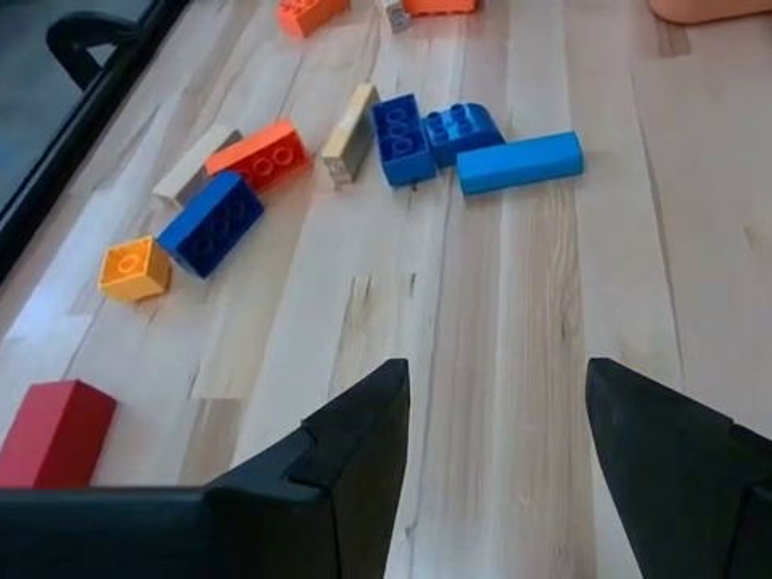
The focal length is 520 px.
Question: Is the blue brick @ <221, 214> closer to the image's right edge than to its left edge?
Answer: No

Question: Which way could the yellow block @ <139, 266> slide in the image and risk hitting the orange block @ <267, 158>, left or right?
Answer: Right

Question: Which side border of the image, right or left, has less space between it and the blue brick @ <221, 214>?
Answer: Left

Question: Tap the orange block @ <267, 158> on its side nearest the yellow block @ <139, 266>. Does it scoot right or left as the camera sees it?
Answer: Right

